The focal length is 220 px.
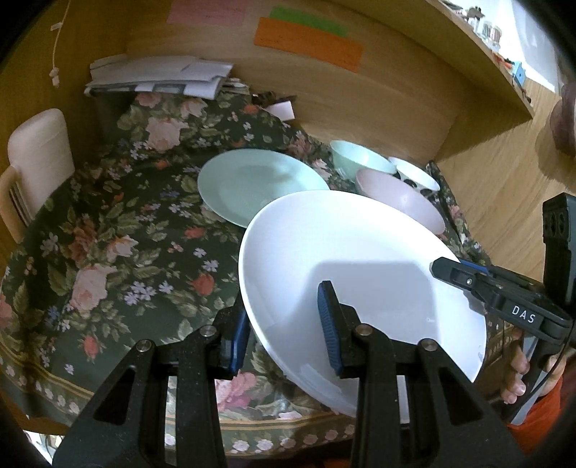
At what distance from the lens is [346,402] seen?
73 mm

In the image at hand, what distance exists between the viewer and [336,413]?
132 millimetres

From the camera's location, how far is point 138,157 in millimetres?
254

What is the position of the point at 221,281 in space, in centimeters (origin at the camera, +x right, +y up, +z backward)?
(-5.9, -4.4, -18.7)

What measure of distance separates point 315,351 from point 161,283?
142mm

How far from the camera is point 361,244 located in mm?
171

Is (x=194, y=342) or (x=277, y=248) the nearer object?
(x=194, y=342)

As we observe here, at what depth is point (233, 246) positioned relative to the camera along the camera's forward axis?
220 millimetres

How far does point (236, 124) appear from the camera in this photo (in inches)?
11.33

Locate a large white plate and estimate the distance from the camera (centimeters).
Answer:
(360,274), 15.2 centimeters

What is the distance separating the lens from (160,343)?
0.431 feet

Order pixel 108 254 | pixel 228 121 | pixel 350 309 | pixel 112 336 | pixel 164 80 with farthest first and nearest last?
pixel 228 121 > pixel 164 80 > pixel 108 254 > pixel 112 336 > pixel 350 309

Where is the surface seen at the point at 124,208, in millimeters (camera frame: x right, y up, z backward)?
(-196, 28, -211)

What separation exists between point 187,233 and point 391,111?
0.48m

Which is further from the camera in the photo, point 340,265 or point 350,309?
point 340,265

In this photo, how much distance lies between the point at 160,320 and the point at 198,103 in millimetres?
266

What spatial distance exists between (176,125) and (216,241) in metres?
0.18

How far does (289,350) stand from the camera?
0.297 feet

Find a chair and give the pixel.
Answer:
(32, 158)
